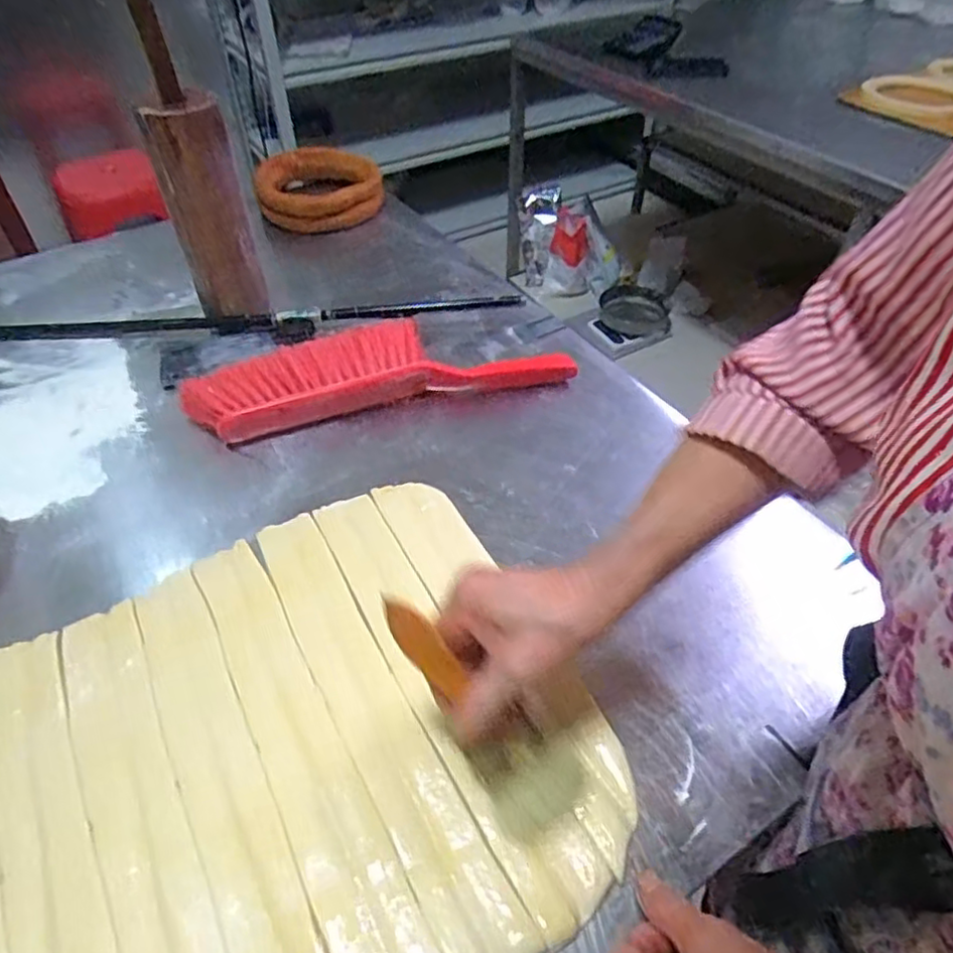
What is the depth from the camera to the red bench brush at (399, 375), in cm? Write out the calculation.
Edge pixels: (197, 425), (563, 355)
Real span across the line of sight ≈ 38.5 cm
Span in the image = √((563 - 197)² + (425 - 355)²) = 373 px
Focal length ≈ 670 px
Distance from the camera = focal length · real span / span in the image = 670 · 38.5 / 373 = 69.2 cm
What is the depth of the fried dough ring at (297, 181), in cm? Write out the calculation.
Edge pixels: (254, 192), (385, 192)
Real span across the line of sight ≈ 19.2 cm
Span in the image = 385 - 254 = 131 px
Distance from the camera = focal length · real span / span in the image = 670 · 19.2 / 131 = 98.2 cm
